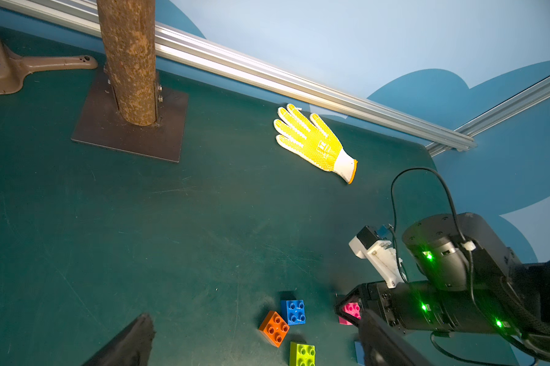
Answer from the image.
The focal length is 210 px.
For the fingertips to be even with the green brick at (301, 351), the arm must advance 105mm.
The lateral correction needed for the green brick at (301, 351) is to the right.
Ignoring sideways offset, the dark base plate at (103, 129) is ahead of the fingertips along the tool axis by 254mm.
Taken left-right from the claw, the dark base plate at (103, 129) is located 230mm to the left.
